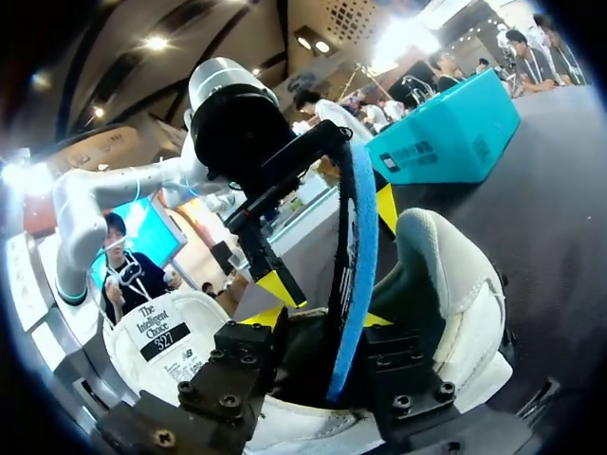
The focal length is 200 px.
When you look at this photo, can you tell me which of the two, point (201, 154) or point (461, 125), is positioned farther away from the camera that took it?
point (461, 125)
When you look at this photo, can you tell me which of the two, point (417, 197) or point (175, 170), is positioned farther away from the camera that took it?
point (175, 170)
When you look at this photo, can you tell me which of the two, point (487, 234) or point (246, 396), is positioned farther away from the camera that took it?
point (487, 234)
